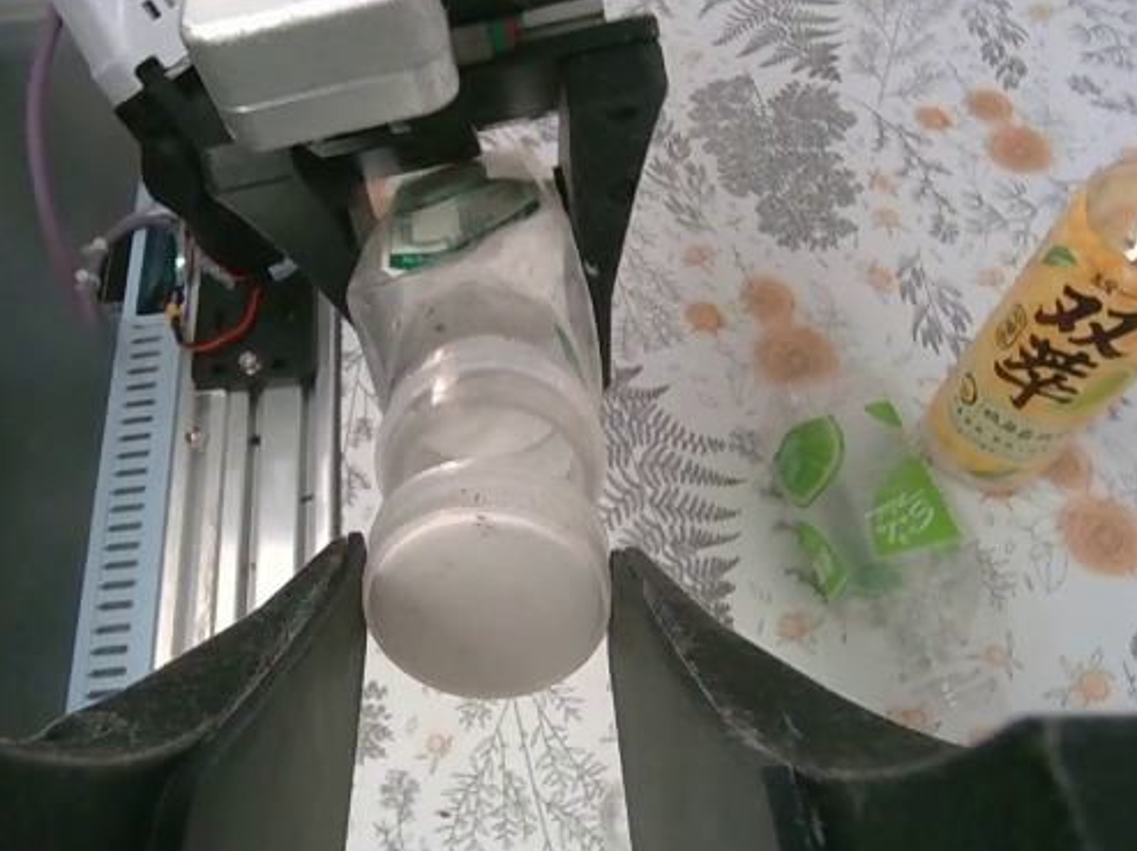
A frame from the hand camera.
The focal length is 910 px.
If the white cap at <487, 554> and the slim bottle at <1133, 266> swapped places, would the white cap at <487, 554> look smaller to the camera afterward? yes
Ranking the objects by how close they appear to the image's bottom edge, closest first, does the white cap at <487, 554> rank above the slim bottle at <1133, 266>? yes
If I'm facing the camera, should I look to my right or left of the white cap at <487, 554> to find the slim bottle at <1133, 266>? left
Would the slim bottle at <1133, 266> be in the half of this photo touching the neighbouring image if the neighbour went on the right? yes
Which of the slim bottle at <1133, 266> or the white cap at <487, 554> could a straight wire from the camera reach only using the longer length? the slim bottle
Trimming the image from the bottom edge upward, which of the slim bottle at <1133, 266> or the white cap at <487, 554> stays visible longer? the slim bottle
